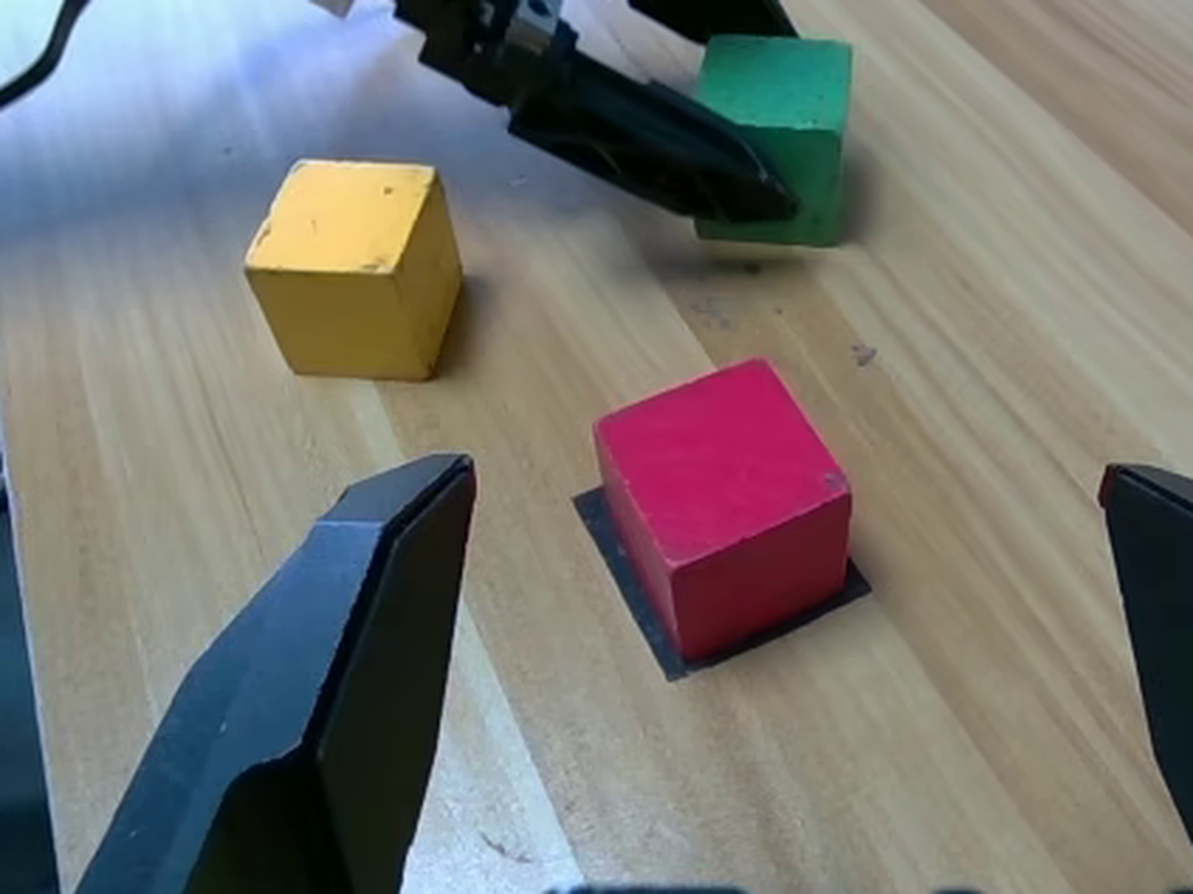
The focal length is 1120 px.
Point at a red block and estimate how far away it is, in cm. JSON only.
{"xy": [717, 492], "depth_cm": 22.0}
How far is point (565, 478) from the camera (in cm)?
27.2
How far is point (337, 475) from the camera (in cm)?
27.7
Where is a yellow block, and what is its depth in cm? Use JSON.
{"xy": [359, 263], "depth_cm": 26.6}
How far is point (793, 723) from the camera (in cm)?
22.9
